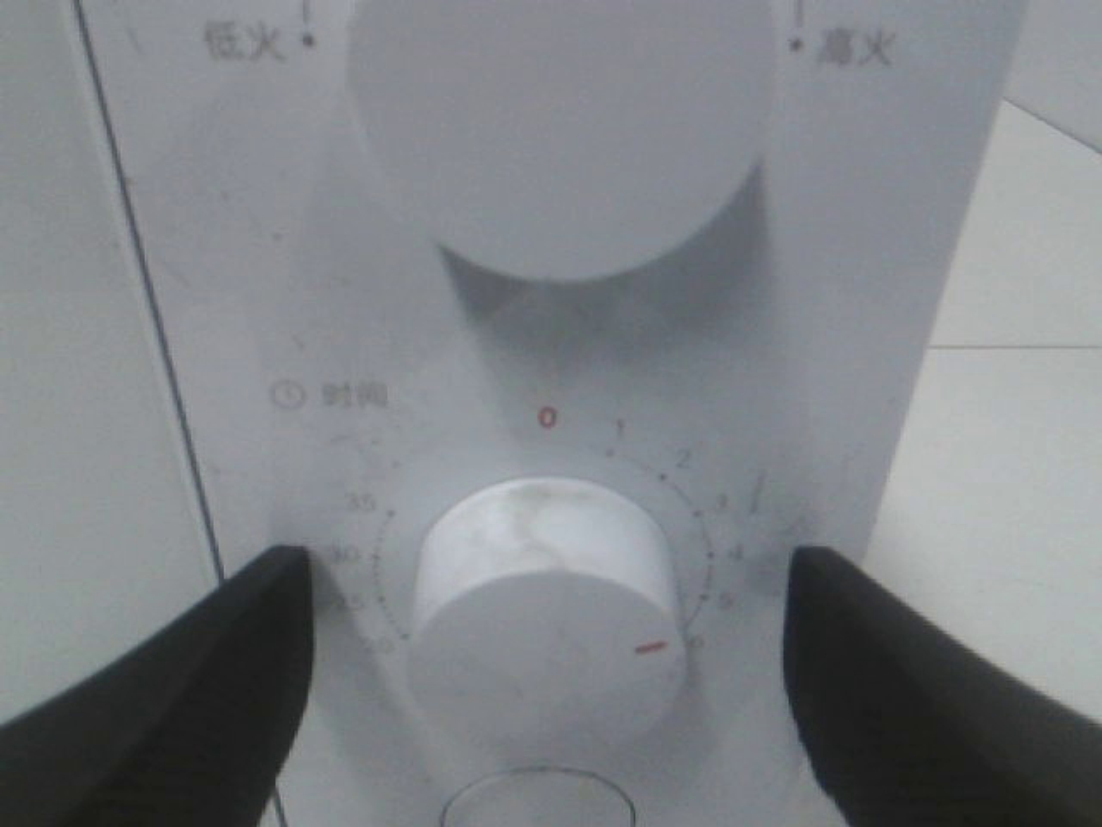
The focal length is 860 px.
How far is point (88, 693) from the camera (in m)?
0.08
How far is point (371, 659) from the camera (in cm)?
13.5
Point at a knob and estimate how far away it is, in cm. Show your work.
Position in the image: (560, 138)
Edge pixels: (365, 140), (763, 140)
Span in the image = 763 - 365 = 398 px
Real span ≈ 3.6 cm
Depth = focal length · real span / span in the image = 860 · 3.6 / 398 = 7.8 cm
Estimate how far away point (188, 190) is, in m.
0.10
